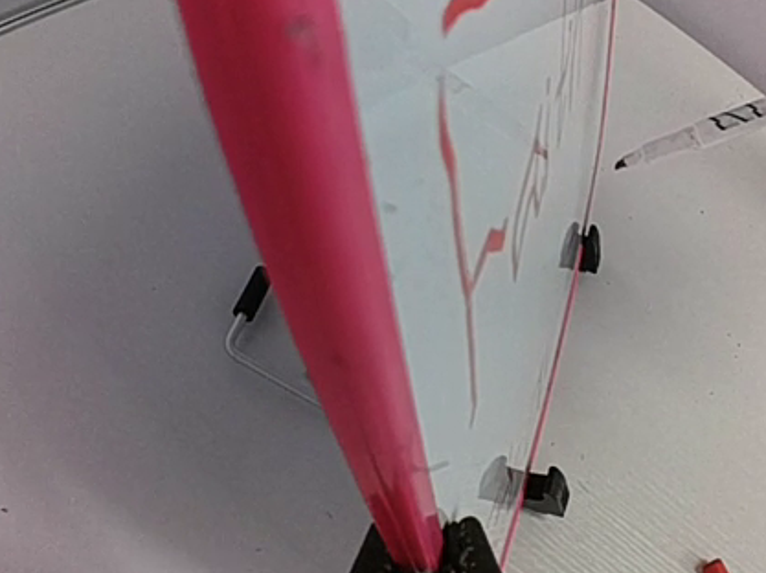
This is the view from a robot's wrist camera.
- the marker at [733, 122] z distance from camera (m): 0.200
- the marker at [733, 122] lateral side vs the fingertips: right
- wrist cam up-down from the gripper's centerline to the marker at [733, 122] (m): up 0.033
